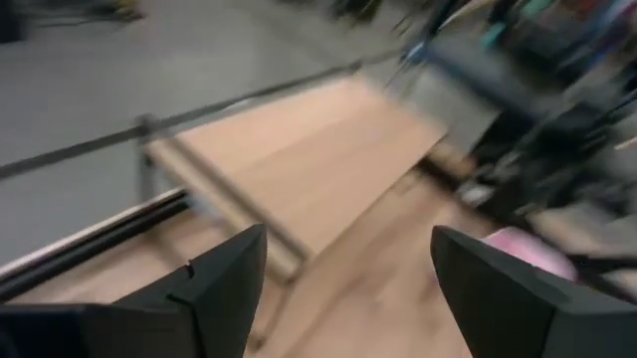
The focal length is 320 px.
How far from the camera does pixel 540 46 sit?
96.0 cm

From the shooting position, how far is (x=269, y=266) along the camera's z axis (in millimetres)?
267

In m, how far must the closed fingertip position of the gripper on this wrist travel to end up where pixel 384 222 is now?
0.449

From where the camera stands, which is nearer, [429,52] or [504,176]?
[504,176]

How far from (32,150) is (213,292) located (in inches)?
76.36

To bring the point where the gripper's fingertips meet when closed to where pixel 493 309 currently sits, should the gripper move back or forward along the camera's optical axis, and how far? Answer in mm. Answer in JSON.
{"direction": "back", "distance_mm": 35}

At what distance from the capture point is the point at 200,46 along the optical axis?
2.660m

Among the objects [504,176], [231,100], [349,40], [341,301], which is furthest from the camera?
[349,40]

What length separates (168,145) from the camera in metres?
0.322

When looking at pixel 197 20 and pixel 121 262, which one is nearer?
pixel 121 262

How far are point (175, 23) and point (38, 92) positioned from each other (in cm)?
143.8

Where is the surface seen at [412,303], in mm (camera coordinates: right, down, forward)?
(127, 170, 446)

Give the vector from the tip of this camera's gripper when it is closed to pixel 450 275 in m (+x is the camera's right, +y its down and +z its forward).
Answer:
(0.027, 0.008, -0.017)

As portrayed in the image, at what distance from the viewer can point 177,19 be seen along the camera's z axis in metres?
2.883

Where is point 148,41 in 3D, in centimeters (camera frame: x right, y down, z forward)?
(-133.7, -108.9, 247.4)

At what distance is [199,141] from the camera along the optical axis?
335mm

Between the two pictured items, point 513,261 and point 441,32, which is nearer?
point 513,261

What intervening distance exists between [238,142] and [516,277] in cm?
31.9

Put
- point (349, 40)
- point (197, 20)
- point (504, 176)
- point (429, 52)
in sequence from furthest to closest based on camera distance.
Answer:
point (349, 40) → point (197, 20) → point (429, 52) → point (504, 176)

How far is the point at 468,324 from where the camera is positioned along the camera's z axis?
8.5 cm

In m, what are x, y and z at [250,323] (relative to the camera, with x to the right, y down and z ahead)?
(-0.020, 0.040, 0.089)

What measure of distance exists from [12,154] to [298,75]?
6.583 feet

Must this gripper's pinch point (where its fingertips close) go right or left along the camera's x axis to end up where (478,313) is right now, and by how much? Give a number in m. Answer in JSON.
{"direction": "right", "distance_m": 0.029}

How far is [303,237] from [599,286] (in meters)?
0.605

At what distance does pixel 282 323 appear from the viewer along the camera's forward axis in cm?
37.6

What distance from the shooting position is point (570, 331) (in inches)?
2.16

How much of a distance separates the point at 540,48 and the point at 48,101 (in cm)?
226.6
